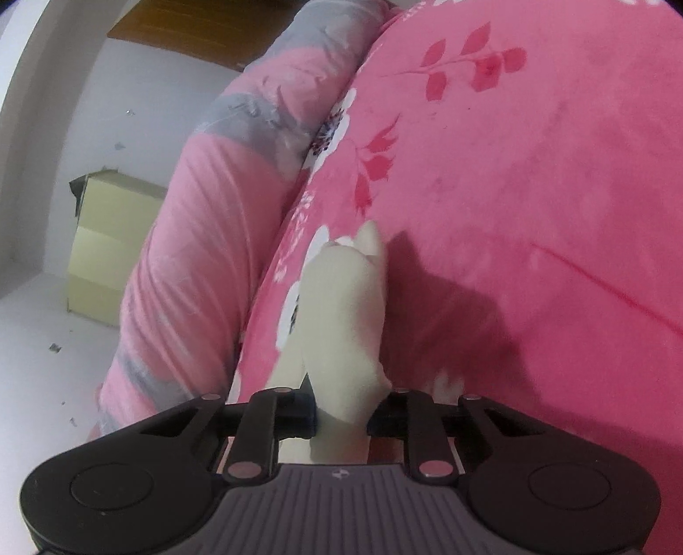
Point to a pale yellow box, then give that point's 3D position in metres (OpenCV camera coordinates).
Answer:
(97,241), at (-1.707, -0.284, 1.829)

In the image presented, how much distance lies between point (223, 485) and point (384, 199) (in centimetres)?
32.3

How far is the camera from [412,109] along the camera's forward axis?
348 mm

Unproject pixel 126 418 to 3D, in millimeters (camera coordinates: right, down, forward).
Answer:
(-566, 359, 667)

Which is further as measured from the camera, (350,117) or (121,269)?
(121,269)

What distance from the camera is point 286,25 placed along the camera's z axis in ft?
6.01

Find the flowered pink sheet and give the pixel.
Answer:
[519, 193]

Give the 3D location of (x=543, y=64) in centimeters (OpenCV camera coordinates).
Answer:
(14.3, -15.5, 16.5)

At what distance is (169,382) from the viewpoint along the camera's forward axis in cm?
68.0

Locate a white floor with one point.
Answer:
[36, 369]

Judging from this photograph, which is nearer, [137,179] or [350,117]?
[350,117]

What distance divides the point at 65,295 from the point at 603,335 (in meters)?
3.13

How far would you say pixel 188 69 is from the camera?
1899 millimetres

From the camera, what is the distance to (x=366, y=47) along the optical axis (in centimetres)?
64.1

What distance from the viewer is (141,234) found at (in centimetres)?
194.0

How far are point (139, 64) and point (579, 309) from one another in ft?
9.47

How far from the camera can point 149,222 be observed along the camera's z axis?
193.7 centimetres

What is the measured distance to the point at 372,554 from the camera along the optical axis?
0.03m

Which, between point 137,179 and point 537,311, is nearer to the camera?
point 537,311

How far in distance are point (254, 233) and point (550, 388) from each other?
633 millimetres
